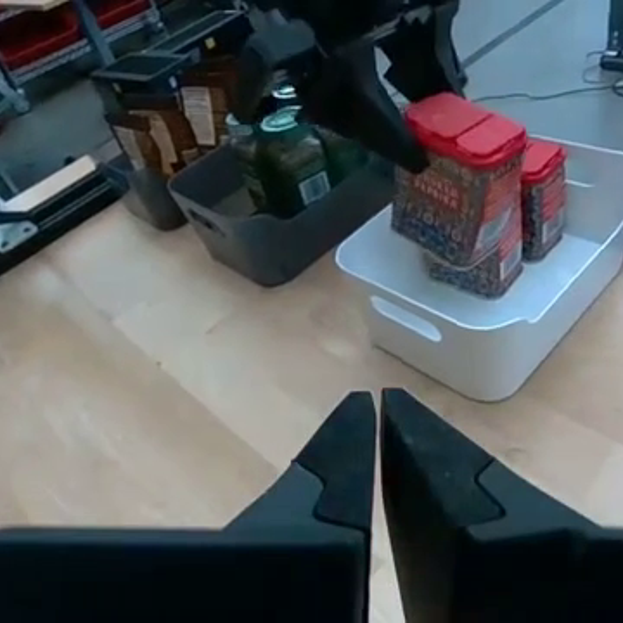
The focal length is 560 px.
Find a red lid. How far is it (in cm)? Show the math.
Location: (462, 130)
Edges: (410, 107), (514, 155)
Span in pixels = √((514 - 410)² + (155 - 107)²) = 115 px
Physical span ≈ 6.7 cm
Distance = focal length × physical span / span in pixels = 560 × 6.7 / 115 = 32.6 cm
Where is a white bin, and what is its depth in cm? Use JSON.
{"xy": [475, 340], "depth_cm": 32.1}
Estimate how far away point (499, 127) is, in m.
0.308
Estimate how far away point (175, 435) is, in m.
0.417
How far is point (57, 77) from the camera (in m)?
4.107
